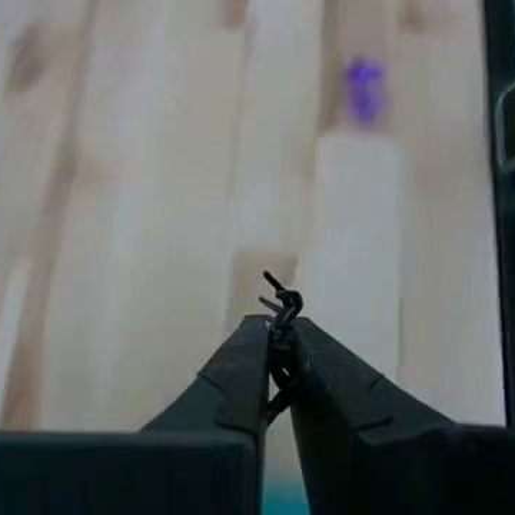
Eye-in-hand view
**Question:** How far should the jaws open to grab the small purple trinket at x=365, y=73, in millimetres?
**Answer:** Looks like 22 millimetres.

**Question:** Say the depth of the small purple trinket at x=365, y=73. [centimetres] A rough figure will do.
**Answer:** 26 centimetres, roughly.

